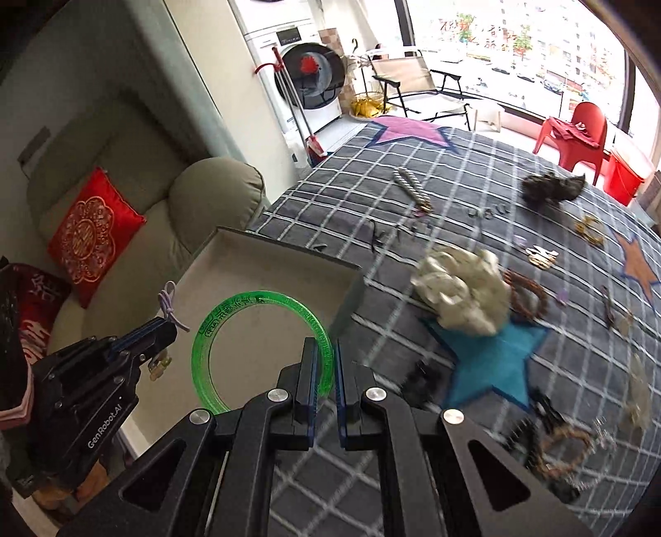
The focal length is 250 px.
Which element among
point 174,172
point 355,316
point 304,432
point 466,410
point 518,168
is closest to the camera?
point 304,432

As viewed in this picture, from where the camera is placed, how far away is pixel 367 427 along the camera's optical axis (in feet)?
0.225

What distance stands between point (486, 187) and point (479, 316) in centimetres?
22.1

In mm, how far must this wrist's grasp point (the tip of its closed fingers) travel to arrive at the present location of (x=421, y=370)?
104

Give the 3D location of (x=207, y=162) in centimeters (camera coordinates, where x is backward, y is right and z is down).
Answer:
(-63.4, -34.2, -35.5)

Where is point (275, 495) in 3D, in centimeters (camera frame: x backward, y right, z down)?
(-15.8, -4.1, 18.2)

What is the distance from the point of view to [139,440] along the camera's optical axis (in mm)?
196

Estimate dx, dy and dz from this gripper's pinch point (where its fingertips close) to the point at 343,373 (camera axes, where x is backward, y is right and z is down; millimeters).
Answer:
(37, 7, -2)

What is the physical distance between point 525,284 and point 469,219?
10.7 cm

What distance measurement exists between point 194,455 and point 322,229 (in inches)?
10.98

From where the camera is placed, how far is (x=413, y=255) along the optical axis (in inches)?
9.92

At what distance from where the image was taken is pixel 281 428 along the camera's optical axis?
2.63 inches

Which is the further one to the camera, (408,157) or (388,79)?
(388,79)

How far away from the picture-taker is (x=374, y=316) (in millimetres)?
228

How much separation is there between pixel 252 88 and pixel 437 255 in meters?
1.054

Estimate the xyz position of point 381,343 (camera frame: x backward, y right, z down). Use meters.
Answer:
(-0.213, 0.051, 0.052)

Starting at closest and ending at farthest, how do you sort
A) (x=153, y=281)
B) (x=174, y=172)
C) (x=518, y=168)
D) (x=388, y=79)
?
(x=518, y=168) → (x=153, y=281) → (x=174, y=172) → (x=388, y=79)

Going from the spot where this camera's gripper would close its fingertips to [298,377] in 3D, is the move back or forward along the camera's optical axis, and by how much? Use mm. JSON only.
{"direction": "back", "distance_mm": 40}

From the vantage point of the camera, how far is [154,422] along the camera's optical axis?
21.5cm

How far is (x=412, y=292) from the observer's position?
0.231m

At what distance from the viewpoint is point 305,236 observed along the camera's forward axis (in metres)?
0.305

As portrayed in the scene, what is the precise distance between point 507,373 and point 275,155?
1.208 metres

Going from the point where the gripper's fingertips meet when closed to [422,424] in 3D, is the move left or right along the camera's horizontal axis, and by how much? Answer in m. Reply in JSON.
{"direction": "right", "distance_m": 0.030}

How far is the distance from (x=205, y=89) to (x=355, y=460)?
0.991m

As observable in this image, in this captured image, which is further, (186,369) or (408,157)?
(408,157)

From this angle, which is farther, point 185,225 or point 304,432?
point 185,225

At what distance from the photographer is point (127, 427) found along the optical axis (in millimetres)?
199
